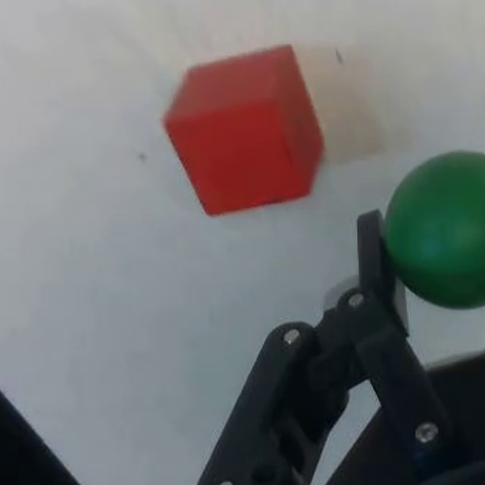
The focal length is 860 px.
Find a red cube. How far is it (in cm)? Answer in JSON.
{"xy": [246, 131], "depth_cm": 35.2}
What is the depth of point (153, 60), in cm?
39.0
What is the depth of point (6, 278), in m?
0.493
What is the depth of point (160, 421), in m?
0.565
